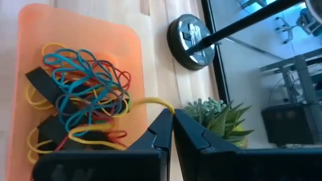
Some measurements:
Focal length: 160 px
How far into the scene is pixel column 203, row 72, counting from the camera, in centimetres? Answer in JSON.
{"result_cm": 39.5}
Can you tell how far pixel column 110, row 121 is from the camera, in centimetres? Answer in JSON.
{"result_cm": 20.8}
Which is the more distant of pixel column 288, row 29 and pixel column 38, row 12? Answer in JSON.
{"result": "pixel column 288, row 29"}
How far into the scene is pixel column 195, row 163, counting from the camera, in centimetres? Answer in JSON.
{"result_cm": 6.6}
